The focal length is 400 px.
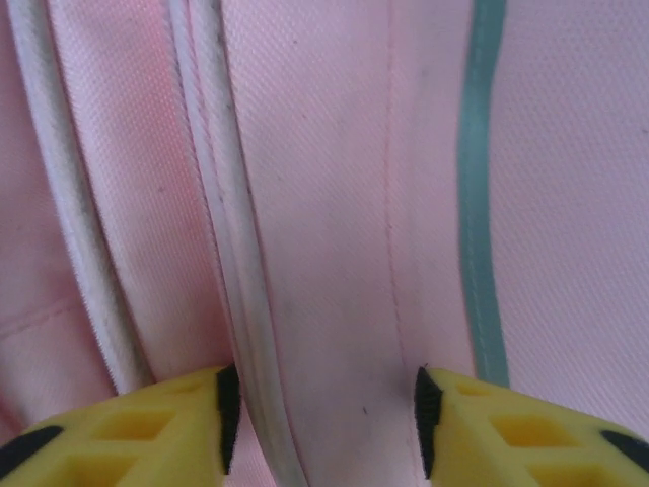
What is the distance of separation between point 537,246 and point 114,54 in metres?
0.10

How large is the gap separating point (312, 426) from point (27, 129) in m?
0.09

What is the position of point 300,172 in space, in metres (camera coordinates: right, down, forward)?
(-0.005, -0.015, 0.084)

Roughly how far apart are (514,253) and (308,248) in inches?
2.02

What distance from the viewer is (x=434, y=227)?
0.09 meters

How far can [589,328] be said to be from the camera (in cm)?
10.4

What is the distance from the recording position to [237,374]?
3.49 inches

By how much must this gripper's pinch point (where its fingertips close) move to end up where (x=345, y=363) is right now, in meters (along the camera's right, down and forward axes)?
(0.004, -0.005, 0.001)

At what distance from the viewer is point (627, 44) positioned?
85 millimetres

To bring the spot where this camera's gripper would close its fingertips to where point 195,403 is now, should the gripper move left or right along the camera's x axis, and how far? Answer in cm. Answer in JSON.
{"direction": "left", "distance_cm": 2.4}

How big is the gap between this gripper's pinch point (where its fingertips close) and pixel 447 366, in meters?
0.03

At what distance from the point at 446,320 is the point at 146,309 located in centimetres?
7.0

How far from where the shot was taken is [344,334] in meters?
0.09

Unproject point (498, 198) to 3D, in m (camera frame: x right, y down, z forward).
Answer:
(0.042, -0.011, 0.094)

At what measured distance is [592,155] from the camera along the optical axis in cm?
9.3

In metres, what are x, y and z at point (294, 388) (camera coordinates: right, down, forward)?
(-0.007, 0.034, 0.093)

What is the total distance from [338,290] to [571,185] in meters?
0.06

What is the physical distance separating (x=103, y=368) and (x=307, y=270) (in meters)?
0.05

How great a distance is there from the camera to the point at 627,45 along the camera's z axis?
8.5 centimetres

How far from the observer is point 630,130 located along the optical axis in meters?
0.09

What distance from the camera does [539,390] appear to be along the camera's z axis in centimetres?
10.7
